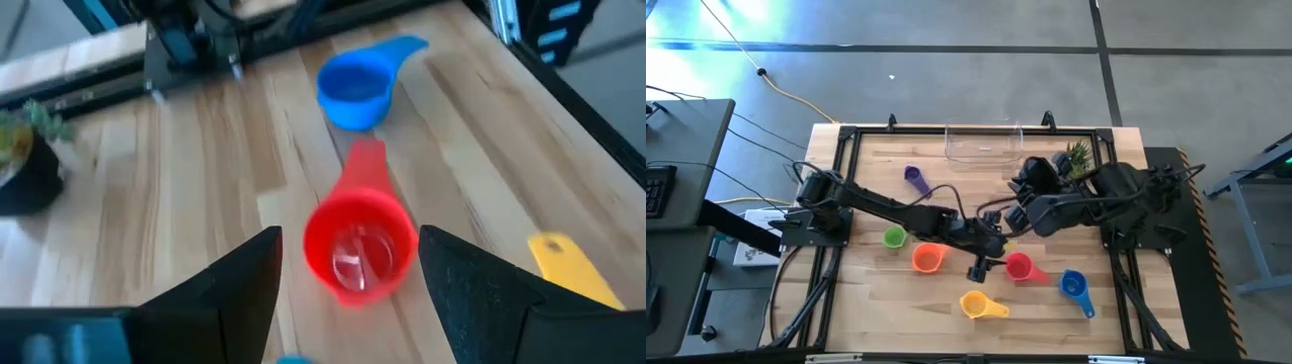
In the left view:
Fingertips to the red cup at (360, 248), what's the distance?
A. 93 centimeters
B. 29 centimeters
C. 52 centimeters
D. 17 centimeters
D. 17 centimeters
How much reach is still needed along the approach axis to get level with the blue cup at (352, 91)?
A. 27 centimeters
B. 16 centimeters
C. 10 centimeters
A. 27 centimeters
In the tool frame, what's the up-or-down component of the offset to the blue cup at (352, 91) from the tool axis?
A. up 3 centimeters
B. down 3 centimeters
A. up 3 centimeters
